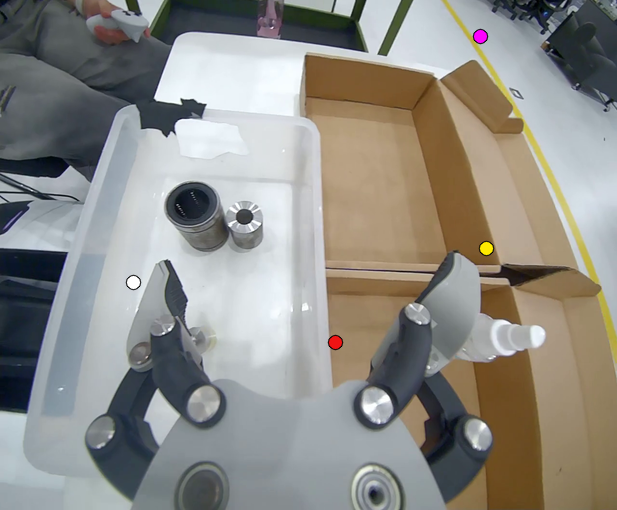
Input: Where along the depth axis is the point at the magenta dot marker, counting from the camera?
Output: 204.8 centimetres.
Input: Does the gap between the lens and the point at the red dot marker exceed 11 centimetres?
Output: Yes.
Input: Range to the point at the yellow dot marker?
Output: 26.0 centimetres.
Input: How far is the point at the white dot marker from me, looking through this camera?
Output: 25.5 centimetres.
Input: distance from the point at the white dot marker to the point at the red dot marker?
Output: 23.6 centimetres.
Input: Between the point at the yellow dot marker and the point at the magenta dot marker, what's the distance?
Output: 318.0 centimetres.
